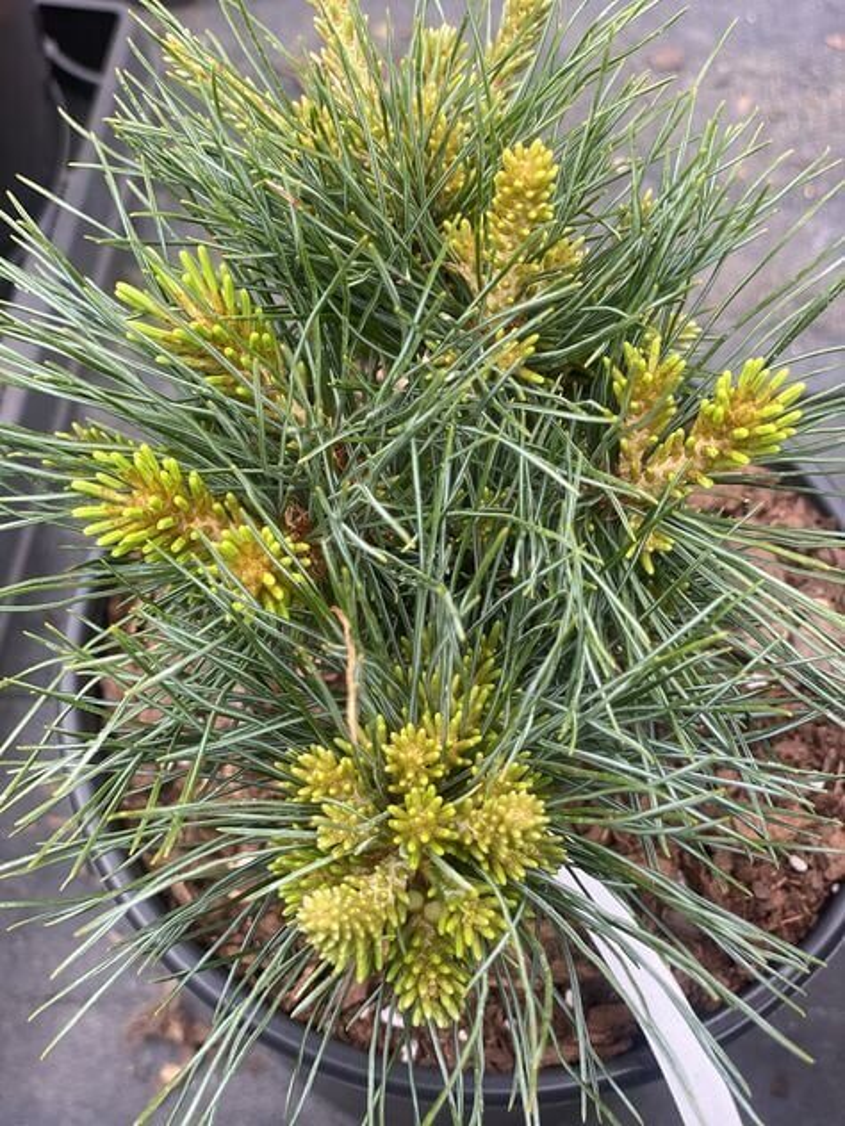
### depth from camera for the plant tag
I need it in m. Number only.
0.385

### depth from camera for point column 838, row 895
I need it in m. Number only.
0.455

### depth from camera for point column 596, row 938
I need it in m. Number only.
0.386

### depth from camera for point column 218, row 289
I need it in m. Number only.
0.380

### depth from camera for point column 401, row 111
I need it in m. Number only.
0.410

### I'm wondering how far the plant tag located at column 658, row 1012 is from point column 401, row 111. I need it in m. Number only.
0.242

